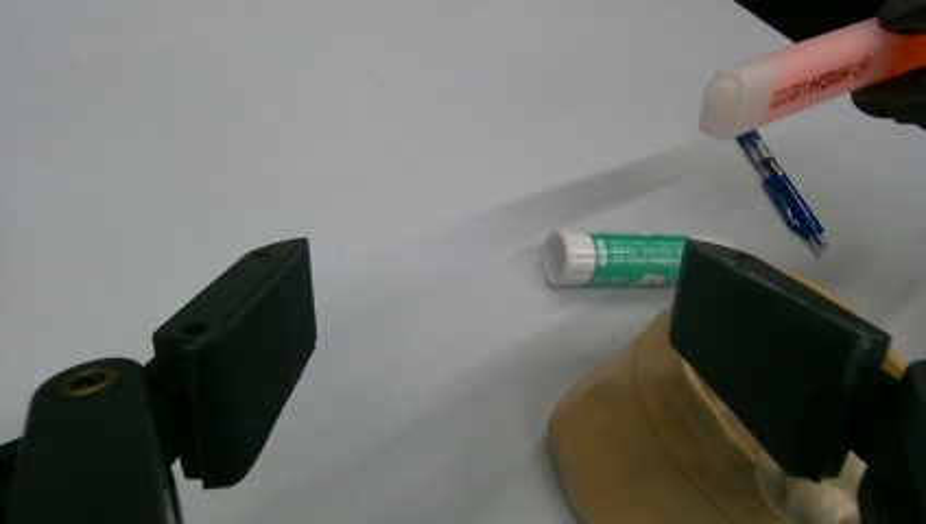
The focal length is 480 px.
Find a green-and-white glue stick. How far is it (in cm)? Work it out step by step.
Location: (590, 258)
Edges: (615, 284), (617, 234)
Apparent size = √((617 − 615)² + (284 − 234)²) = 50 px
Physical size ≈ 2.3 cm
Distance from the camera = focal length × physical size ÷ apparent size = 480 × 2.3 ÷ 50 = 22.1 cm
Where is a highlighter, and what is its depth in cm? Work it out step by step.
Location: (780, 81)
Edges: (798, 44), (820, 102)
Apparent size = √((820 − 798)² + (102 − 44)²) = 62 px
Physical size ≈ 2.3 cm
Distance from the camera = focal length × physical size ÷ apparent size = 480 × 2.3 ÷ 62 = 17.8 cm
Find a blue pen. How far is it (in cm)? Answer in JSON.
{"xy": [802, 223], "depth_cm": 29.5}
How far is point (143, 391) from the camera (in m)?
0.062
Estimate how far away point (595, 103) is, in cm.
33.0
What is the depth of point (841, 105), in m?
0.439
